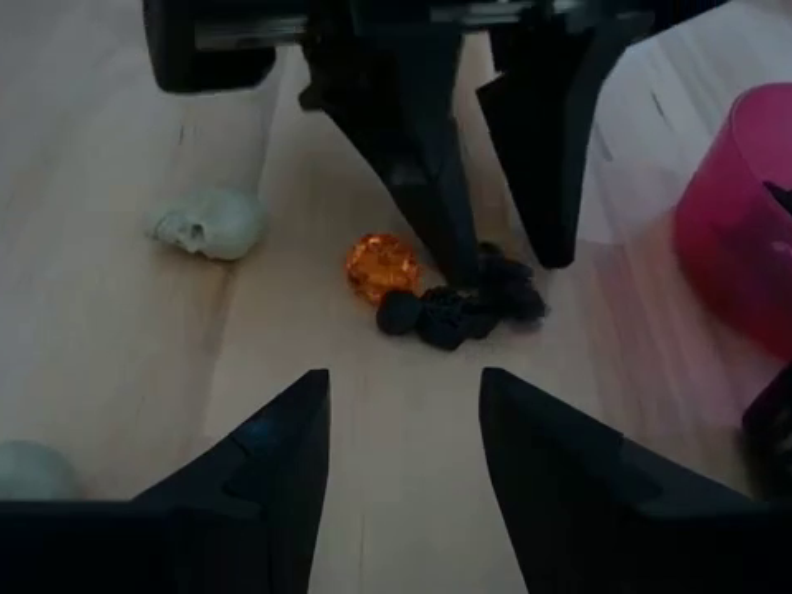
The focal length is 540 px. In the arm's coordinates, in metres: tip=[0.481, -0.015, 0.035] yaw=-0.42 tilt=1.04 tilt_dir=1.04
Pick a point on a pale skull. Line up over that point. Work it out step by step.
Pale skull: at (212, 223)
Where the gripper would land: (365, 461)
Offset right in the image ~ -0.048 m
Offset up in the image ~ 0.059 m
Image right, in the arm's axes = (cos(yaw), sin(yaw)) = (cos(-0.42), sin(-0.42)) = (0.913, -0.408)
Image up, in the arm's axes = (-sin(yaw), cos(yaw)) = (0.408, 0.913)
Move = offset right * image right + offset up * image up = -0.048 * (0.913, -0.408) + 0.059 * (0.408, 0.913) = (-0.020, 0.073) m
Target = tip + move = (0.481, -0.015) + (-0.020, 0.073) = (0.461, 0.058) m
Distance to move = sqrt((-0.020)**2 + 0.073**2) = 0.076 m
Already lined up (within 0.02 m)? 0.076 >= 0.02, so no
